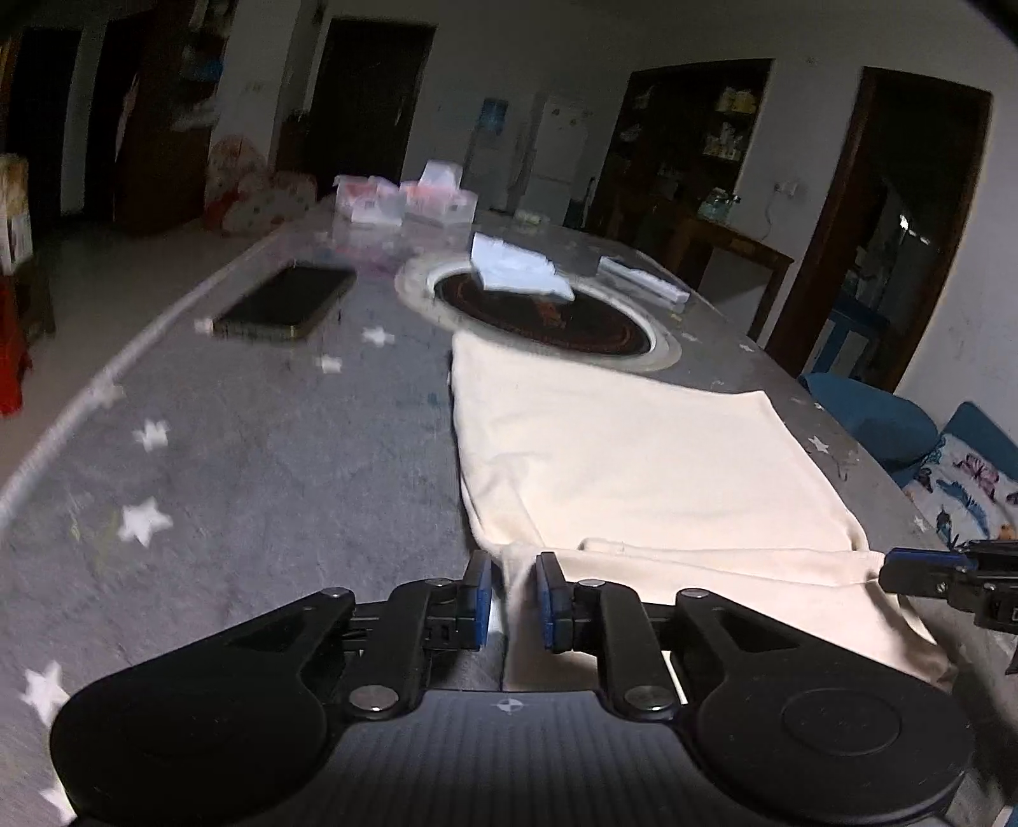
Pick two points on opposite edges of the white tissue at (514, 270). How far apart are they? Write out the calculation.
Actual size ≈ 13.1 cm
Edges: (471, 258), (570, 287)
Apparent size = √((570 − 471)² + (287 − 258)²) = 103 px
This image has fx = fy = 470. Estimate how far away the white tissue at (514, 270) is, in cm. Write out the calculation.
Depth = focal length × actual size ÷ apparent size = 470 × 13.1 ÷ 103 = 59.8 cm
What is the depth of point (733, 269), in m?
2.62
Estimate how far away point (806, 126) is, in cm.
185.0
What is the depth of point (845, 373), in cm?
279.8
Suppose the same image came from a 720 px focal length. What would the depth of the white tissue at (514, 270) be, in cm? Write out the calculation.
Depth = focal length × actual size ÷ apparent size = 720 × 13.1 ÷ 103 = 91.6 cm
